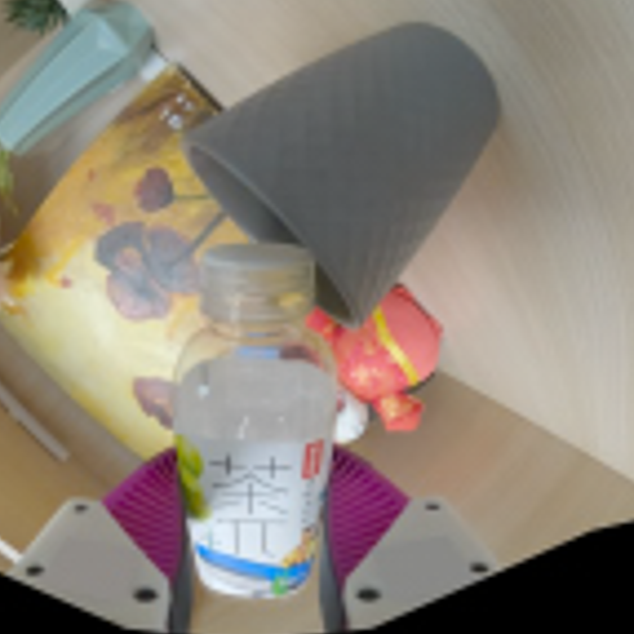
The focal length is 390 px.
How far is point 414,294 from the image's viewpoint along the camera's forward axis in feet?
1.292

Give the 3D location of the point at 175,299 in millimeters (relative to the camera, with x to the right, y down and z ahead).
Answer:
(-160, -19, 420)

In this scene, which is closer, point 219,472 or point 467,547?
point 467,547

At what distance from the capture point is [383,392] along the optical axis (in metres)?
0.399

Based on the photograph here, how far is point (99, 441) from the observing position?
0.504 m

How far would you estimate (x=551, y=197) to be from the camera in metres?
0.145

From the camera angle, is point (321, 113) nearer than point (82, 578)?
No

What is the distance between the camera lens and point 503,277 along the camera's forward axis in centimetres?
23.1

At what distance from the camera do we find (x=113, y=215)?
37.6 cm

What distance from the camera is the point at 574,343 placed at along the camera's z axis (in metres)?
0.206

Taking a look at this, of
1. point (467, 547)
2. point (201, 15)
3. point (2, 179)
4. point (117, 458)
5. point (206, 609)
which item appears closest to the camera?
point (467, 547)

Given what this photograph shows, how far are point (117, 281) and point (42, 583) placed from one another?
40.4 centimetres

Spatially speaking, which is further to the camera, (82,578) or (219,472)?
(219,472)

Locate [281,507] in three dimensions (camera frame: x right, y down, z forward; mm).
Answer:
(-9, 59, 110)

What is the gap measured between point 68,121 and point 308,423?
1.694 ft

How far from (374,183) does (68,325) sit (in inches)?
17.75

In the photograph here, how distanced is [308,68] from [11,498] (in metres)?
0.507

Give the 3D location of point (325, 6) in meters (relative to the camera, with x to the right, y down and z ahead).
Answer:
(0.012, -0.152, 0.146)

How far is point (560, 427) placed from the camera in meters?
0.302

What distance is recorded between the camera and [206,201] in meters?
0.389

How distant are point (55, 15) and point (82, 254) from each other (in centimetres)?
28.9

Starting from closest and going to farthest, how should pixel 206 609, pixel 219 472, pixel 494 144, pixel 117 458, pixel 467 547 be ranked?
1. pixel 467 547
2. pixel 219 472
3. pixel 494 144
4. pixel 206 609
5. pixel 117 458
